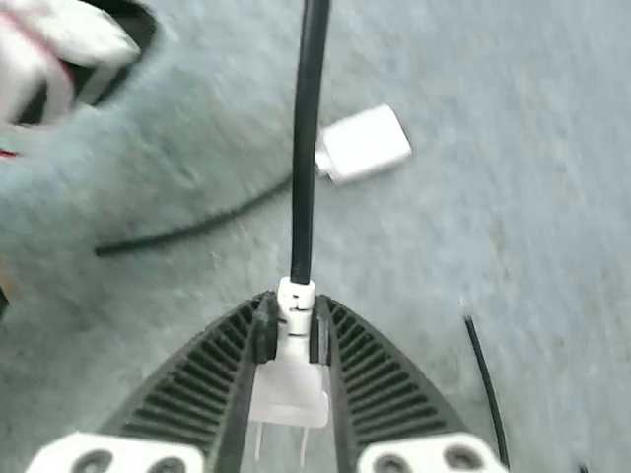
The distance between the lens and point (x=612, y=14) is 354 mm.
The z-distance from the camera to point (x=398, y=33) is 305 mm.
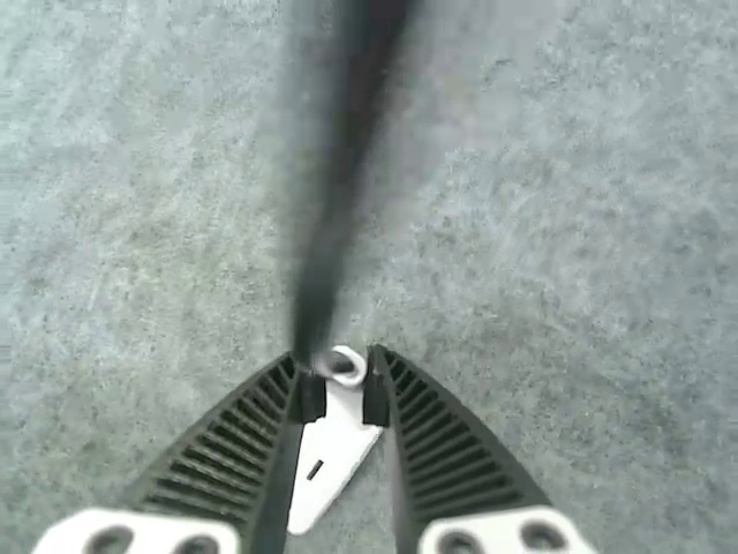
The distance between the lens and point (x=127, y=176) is 207 mm.
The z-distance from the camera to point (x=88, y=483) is 176 mm.
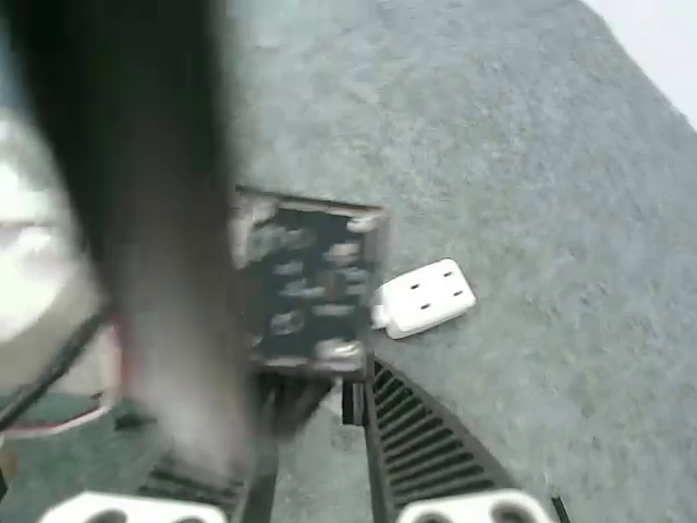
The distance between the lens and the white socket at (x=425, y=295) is 260 mm.
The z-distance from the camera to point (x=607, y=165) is 353 mm.
